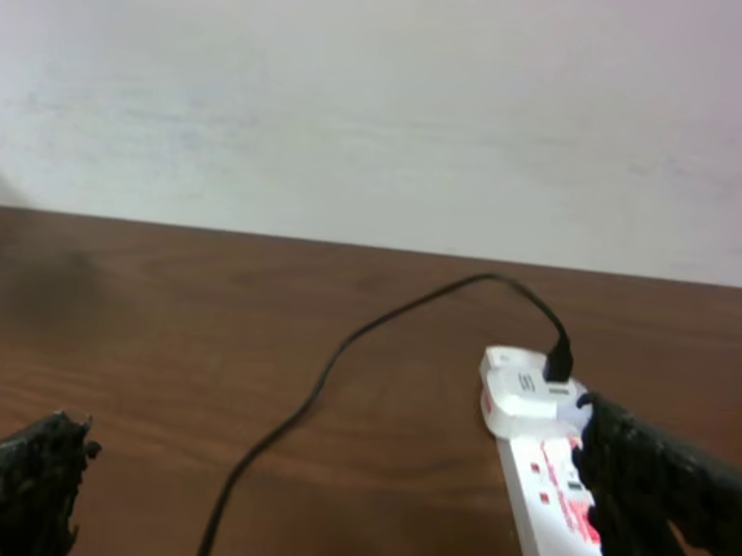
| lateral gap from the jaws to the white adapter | 14.2 cm to the right |
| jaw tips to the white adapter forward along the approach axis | 20.3 cm |
